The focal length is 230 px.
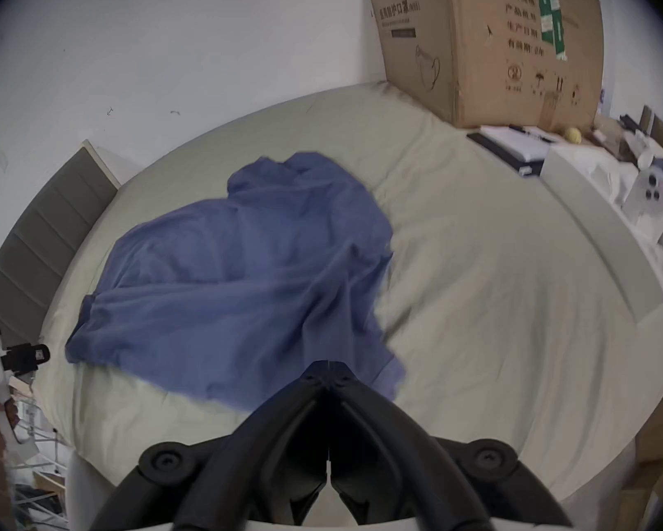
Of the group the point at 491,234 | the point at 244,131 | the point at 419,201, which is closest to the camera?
the point at 491,234

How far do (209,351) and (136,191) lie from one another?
2.818ft

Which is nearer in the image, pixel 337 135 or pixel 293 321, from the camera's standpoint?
pixel 293 321

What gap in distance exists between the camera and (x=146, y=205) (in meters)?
0.521

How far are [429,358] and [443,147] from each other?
35.5 centimetres

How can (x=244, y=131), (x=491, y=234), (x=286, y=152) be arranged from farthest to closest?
(x=244, y=131)
(x=286, y=152)
(x=491, y=234)

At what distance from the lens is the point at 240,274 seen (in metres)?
0.252

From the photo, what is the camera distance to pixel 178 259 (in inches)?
11.64

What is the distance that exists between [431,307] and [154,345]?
31.9 centimetres

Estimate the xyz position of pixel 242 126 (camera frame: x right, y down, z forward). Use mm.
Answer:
(-312, -496, 698)

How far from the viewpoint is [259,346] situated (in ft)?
0.674

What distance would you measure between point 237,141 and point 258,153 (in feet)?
0.607

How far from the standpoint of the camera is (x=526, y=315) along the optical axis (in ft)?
0.548

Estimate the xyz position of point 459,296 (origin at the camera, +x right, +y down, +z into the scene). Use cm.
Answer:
(12.0, 2.8, 19.7)

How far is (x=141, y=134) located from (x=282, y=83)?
744mm

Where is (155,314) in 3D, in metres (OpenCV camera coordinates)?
(-0.225, 0.063, 0.240)

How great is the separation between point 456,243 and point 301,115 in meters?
0.602

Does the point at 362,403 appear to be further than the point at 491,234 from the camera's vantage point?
No

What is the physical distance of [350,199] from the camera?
26.1cm

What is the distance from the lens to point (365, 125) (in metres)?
0.456

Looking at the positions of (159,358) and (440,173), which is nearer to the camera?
(159,358)

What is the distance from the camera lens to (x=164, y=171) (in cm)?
66.7

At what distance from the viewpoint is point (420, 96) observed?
516mm
